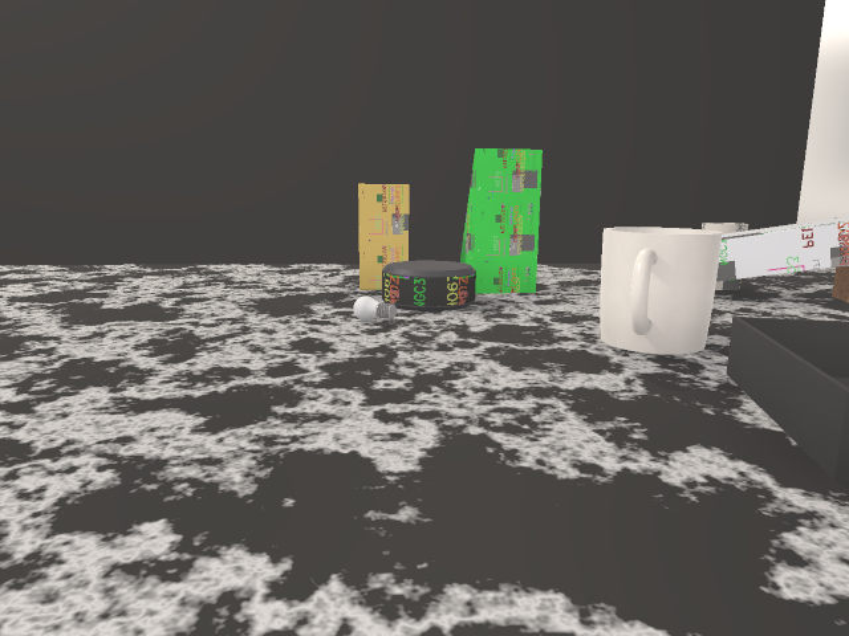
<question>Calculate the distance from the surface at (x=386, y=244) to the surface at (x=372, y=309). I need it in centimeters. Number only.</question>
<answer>16.8</answer>
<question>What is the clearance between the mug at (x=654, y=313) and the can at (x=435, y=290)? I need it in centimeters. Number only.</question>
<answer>13.0</answer>
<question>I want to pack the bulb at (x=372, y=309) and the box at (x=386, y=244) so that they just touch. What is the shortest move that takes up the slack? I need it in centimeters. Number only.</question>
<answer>14.3</answer>
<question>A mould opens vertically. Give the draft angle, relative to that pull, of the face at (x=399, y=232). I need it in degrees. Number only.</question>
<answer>0</answer>
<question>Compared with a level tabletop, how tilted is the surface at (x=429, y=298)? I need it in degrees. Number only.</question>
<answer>90</answer>
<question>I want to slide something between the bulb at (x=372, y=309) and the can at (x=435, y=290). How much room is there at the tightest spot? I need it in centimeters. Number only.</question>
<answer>4.2</answer>
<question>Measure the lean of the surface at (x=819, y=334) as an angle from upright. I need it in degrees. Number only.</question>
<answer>0</answer>
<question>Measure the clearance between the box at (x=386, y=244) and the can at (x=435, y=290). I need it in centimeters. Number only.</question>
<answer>3.6</answer>
